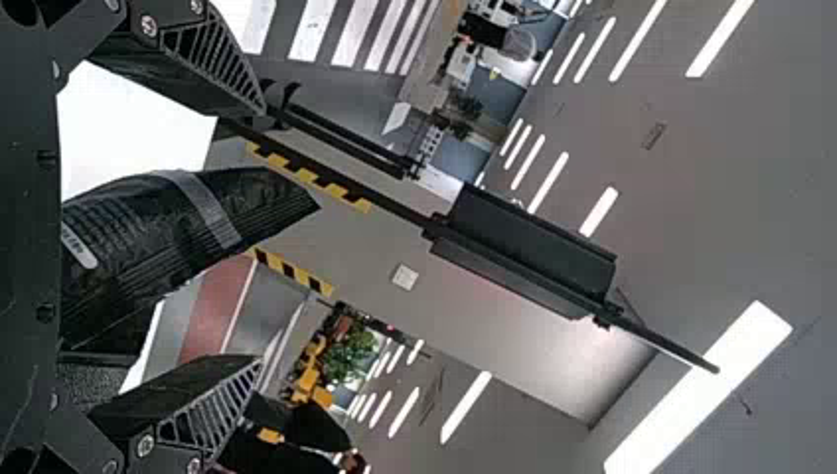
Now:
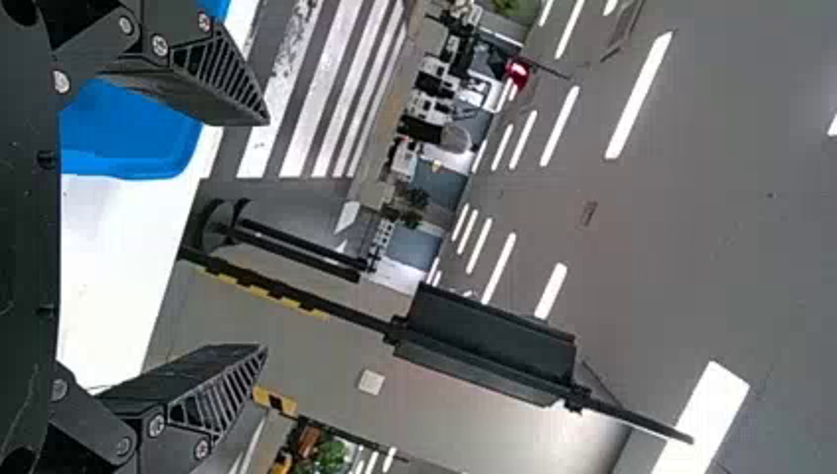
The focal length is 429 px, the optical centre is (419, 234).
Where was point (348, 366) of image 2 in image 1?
[385, 260]
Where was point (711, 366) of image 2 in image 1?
[755, 305]
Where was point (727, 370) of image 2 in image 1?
[771, 311]
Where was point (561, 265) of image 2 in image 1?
[612, 189]
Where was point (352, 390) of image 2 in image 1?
[387, 283]
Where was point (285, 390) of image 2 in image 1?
[324, 273]
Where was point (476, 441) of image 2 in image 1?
[500, 344]
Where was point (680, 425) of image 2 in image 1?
[708, 355]
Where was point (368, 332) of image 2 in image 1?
[407, 225]
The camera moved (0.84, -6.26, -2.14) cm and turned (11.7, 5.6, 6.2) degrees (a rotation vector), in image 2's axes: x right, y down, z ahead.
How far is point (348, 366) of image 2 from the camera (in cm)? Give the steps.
In image 1: (385, 260)
Lens distortion: small
Corrected for the turn = (385, 260) rotated by (-11.7, -5.6, -6.2) degrees = (348, 357)
Disparity in y = 357 - 366 = -9 px, too small to triangulate
Depth: about 236.4 cm
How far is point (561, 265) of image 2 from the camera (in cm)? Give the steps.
In image 1: (612, 189)
Lens distortion: small
Corrected for the turn = (612, 189) rotated by (-11.7, -5.6, -6.2) degrees = (562, 259)
Disparity in y = 259 - 265 = -6 px, too small to triangulate
Depth: about 430.7 cm
